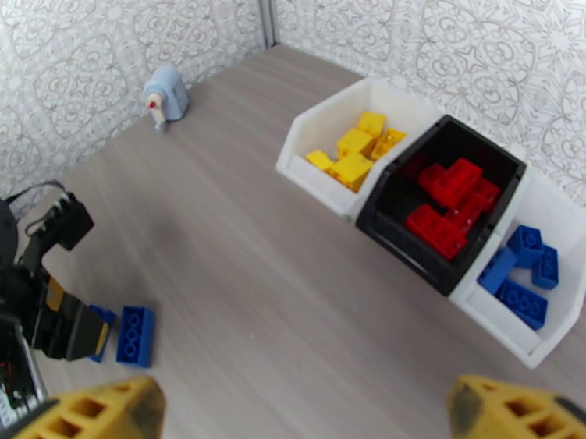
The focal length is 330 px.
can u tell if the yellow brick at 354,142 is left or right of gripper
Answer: right
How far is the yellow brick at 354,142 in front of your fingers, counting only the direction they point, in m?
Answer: approximately 0.346 metres
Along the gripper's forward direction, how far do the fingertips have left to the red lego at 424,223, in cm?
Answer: approximately 24.7 centimetres
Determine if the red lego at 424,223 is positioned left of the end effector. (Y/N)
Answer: N
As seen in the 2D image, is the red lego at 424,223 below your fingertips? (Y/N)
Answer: N
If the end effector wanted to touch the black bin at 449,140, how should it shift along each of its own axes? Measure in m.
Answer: right 0.171 metres, then up 0.028 metres, then forward 0.318 metres
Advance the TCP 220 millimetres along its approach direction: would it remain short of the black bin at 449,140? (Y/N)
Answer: Y
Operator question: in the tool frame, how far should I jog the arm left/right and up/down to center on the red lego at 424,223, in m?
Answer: right 0.121 metres, then down 0.053 metres
